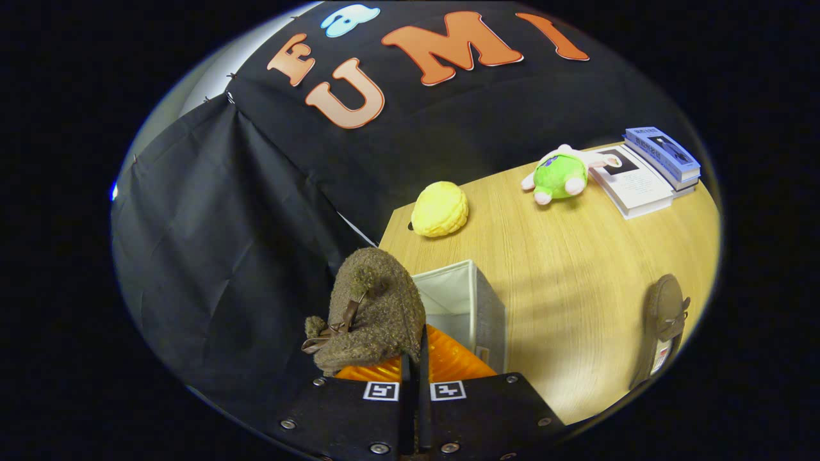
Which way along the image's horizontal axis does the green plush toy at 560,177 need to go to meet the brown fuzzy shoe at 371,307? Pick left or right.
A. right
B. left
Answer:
B.
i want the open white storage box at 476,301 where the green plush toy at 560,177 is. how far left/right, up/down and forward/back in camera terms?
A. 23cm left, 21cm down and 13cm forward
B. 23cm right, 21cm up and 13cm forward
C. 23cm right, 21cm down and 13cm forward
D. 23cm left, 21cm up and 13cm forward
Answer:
B.
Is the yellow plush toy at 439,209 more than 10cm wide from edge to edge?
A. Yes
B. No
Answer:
A.
